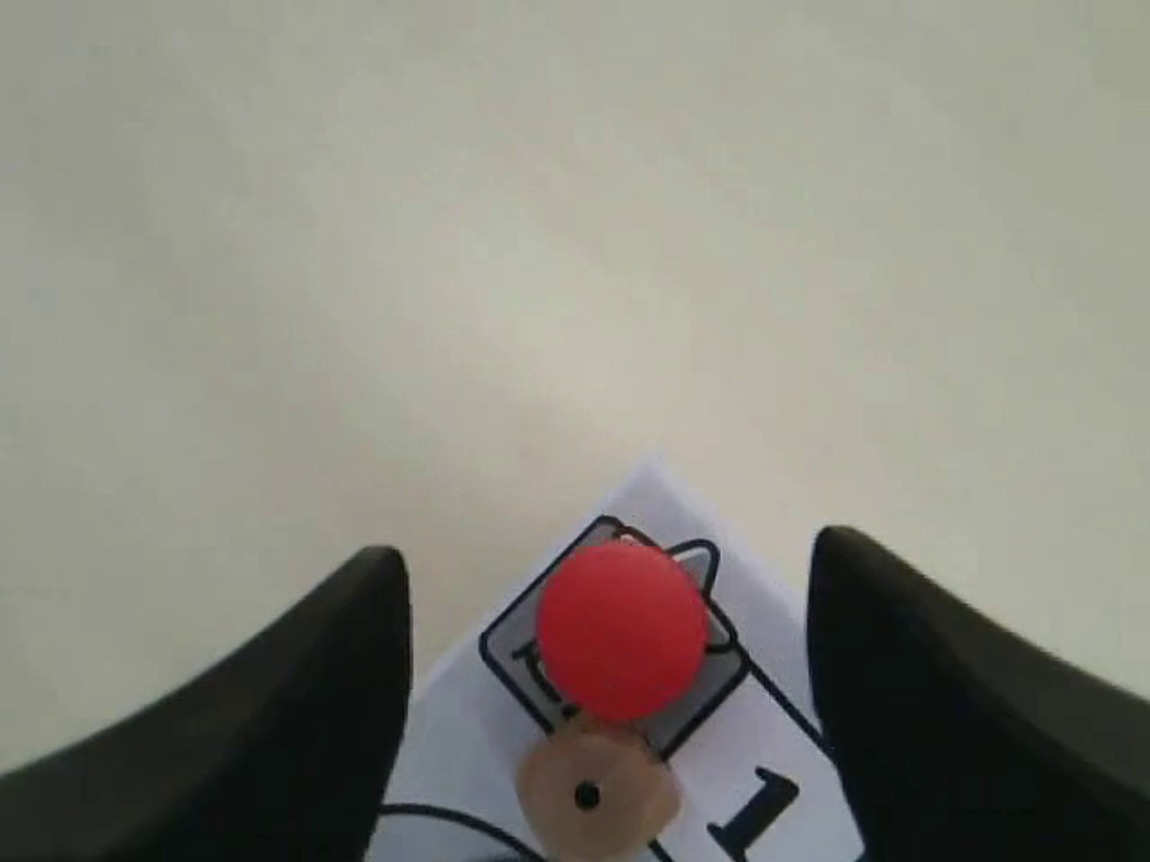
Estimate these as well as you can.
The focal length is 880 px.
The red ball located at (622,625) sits 17.3cm from the camera.
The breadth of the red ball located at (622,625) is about 3.2cm.
